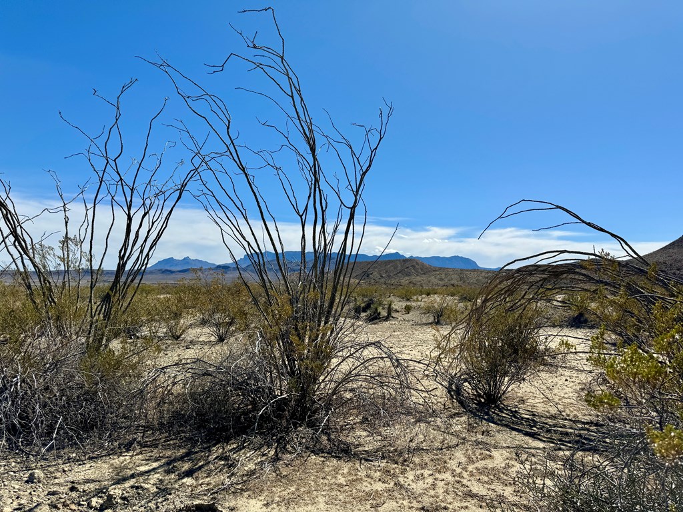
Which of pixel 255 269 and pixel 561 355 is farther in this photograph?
pixel 561 355

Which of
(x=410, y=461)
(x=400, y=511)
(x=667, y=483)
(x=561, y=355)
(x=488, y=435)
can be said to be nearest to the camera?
(x=667, y=483)

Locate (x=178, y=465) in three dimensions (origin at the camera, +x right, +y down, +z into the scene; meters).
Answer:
(-1.47, 1.89, 4.26)

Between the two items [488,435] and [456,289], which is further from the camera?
[456,289]

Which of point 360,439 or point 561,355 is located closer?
point 360,439

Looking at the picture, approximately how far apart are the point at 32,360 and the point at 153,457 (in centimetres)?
170

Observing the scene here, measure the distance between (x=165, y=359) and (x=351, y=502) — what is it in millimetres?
6379

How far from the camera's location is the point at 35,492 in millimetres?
3691

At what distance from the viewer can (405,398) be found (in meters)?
4.95

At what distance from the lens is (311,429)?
4.90 meters

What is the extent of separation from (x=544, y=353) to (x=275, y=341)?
4.17 meters

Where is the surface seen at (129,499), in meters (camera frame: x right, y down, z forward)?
(-1.63, 1.87, 3.64)

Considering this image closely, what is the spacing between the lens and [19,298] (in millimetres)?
6992

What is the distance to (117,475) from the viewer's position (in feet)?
13.2

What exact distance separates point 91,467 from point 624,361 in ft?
14.1

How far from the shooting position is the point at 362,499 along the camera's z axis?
3.73 m

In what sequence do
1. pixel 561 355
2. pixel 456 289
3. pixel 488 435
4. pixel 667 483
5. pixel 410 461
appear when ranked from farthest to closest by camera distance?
pixel 456 289, pixel 561 355, pixel 488 435, pixel 410 461, pixel 667 483

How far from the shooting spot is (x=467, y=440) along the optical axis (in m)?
5.08

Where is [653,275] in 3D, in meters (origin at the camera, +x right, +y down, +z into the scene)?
(2.17, 0.13, 3.28)

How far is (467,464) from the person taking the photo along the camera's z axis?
4.42 metres

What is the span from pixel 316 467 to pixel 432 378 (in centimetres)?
374

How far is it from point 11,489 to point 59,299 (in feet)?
8.92

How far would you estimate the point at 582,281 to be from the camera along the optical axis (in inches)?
160
